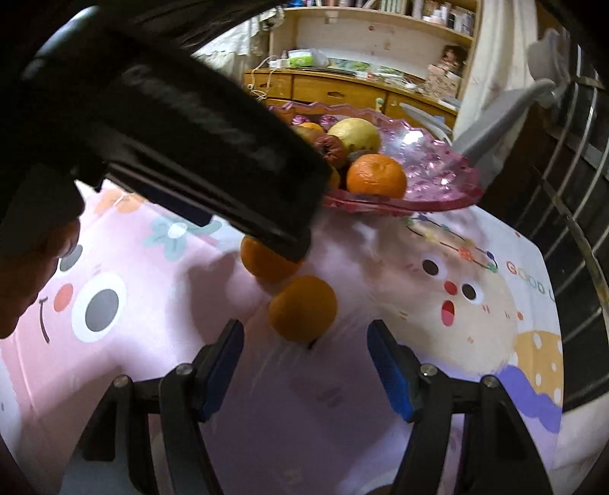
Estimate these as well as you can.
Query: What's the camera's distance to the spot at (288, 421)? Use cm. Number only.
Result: 10.9
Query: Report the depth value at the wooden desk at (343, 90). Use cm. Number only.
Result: 88.8
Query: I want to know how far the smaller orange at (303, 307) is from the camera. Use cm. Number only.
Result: 12.2
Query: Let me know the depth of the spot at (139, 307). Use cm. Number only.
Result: 14.3
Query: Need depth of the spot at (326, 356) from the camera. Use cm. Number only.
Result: 13.6
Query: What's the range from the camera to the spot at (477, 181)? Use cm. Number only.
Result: 17.5
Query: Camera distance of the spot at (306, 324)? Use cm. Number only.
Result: 12.0
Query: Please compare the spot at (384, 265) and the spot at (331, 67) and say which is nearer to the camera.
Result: spot at (384, 265)
